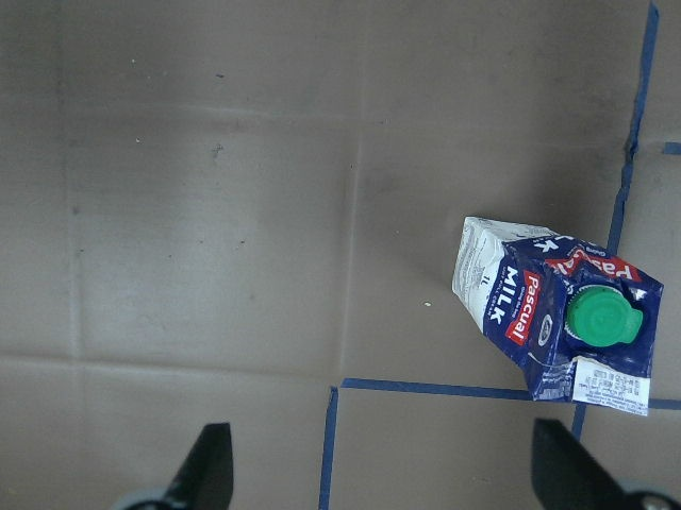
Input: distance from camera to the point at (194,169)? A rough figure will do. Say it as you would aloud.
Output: Forty-two centimetres
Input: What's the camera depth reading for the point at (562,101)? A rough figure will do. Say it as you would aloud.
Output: Forty-one centimetres
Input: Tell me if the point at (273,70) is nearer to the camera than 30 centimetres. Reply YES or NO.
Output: NO
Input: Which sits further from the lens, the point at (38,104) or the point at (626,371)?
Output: The point at (38,104)
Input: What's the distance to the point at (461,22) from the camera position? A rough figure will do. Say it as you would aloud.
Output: Forty centimetres
